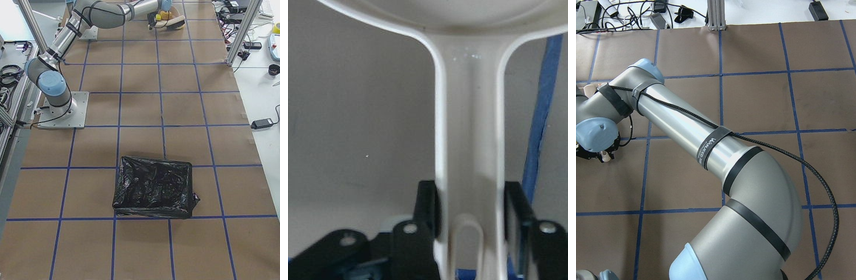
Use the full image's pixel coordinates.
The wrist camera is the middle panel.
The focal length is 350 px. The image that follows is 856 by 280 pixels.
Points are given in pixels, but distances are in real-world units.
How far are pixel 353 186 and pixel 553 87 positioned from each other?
0.148m

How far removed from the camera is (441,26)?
6.76 inches

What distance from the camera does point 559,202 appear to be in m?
0.241

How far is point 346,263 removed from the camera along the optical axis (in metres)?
0.094

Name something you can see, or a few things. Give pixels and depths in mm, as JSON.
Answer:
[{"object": "dustpan handle", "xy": [469, 122], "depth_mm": 148}]

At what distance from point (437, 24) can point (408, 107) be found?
0.067 meters

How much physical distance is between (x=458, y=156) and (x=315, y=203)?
127 millimetres

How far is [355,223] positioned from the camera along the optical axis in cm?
23.7

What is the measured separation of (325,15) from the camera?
21.4cm

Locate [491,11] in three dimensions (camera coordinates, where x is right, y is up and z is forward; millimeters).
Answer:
(32, 64, 170)

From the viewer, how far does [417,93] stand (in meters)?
0.224

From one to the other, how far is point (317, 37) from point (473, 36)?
114 millimetres

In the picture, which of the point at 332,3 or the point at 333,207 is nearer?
the point at 332,3

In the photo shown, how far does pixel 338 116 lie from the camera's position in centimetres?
22.5

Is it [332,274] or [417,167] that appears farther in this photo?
[417,167]

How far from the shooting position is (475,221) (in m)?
0.145

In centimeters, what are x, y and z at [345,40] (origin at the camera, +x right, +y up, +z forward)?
(-5.1, 6.2, 21.7)

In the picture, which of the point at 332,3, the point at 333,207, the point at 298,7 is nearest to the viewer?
the point at 332,3
